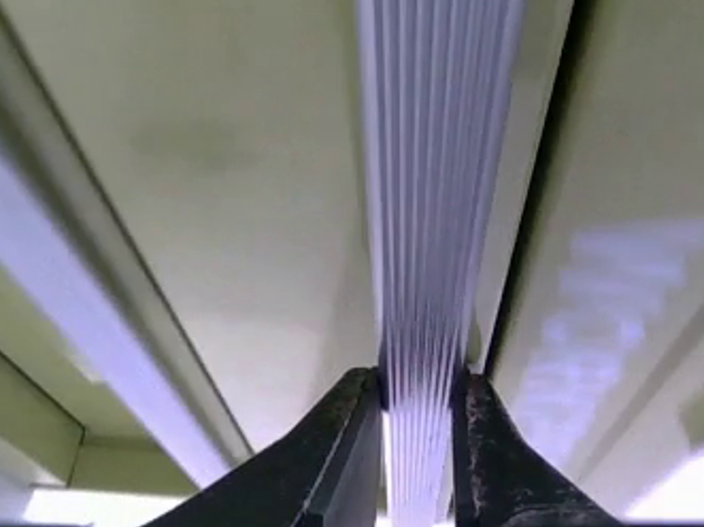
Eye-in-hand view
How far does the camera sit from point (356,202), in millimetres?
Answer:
112 mm.
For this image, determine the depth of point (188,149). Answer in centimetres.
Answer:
10.8 cm.
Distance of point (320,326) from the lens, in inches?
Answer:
5.7 in.
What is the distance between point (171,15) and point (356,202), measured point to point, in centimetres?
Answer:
3.5 cm.
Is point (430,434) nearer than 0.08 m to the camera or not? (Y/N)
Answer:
N.
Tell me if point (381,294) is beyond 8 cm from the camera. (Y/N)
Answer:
Y.
